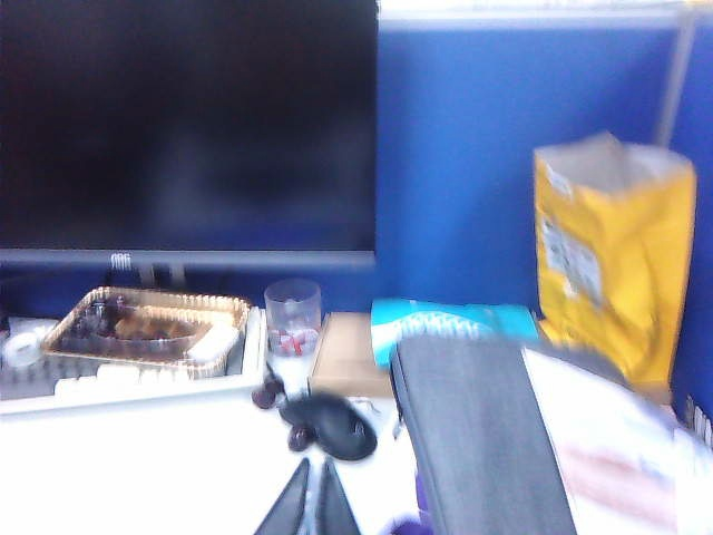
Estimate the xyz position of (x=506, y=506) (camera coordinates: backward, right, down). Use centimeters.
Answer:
(-37.9, 10.7, 17.9)

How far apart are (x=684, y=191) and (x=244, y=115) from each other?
48.9 centimetres

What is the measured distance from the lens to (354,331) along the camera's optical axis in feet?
2.511

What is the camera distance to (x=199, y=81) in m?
0.550

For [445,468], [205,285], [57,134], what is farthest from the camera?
[205,285]

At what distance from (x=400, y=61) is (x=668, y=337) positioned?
47.9 centimetres

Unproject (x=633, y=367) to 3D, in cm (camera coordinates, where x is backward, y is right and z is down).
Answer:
(-61.2, 32.5, 12.2)

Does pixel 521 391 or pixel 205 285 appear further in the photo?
pixel 205 285

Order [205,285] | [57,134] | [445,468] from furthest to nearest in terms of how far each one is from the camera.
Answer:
[205,285] → [57,134] → [445,468]

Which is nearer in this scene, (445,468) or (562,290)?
(445,468)

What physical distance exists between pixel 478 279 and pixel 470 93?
0.282 metres

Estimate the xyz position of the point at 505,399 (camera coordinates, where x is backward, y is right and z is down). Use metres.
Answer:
(-0.474, 0.133, 0.125)

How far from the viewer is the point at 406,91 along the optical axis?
691 millimetres

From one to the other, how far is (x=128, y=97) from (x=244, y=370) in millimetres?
341

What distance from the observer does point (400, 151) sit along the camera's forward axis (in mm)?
724

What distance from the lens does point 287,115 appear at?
565 mm

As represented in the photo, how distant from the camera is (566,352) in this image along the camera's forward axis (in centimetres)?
58.2

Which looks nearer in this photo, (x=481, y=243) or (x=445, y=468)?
(x=445, y=468)

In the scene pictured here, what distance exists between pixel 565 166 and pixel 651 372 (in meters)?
0.278

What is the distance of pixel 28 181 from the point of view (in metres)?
0.592

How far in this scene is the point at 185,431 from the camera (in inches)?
23.66

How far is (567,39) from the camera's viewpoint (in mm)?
661

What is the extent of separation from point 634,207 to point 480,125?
0.236 m
